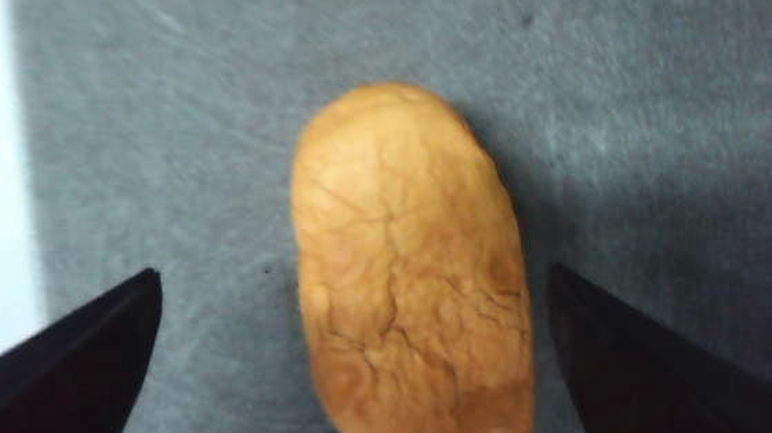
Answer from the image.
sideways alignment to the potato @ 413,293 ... 12 mm to the right
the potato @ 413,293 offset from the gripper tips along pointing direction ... 7 mm
